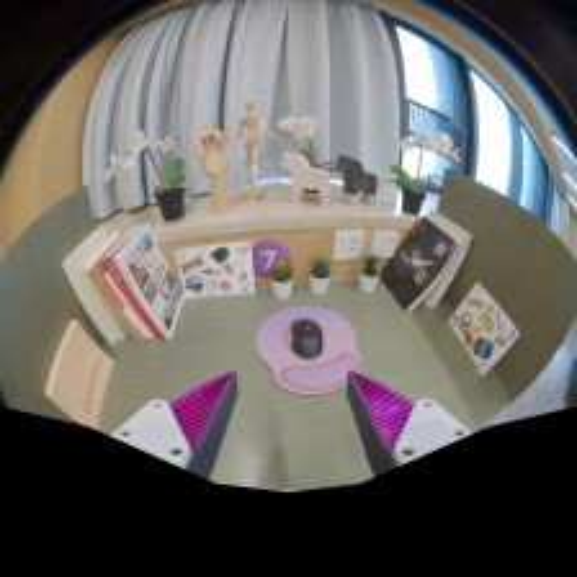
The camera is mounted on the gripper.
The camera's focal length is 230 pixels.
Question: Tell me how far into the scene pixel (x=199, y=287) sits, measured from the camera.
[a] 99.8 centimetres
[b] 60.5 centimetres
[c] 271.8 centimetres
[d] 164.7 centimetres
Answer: [b] 60.5 centimetres

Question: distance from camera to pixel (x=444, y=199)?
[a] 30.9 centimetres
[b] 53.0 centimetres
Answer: [b] 53.0 centimetres

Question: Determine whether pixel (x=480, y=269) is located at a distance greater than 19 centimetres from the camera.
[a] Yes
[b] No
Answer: [a] Yes

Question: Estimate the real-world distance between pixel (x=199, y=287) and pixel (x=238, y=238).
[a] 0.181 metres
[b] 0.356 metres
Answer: [a] 0.181 metres

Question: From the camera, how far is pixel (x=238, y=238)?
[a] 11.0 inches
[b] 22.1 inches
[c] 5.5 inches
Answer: [b] 22.1 inches

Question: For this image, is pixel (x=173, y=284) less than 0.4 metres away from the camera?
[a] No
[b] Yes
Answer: [a] No

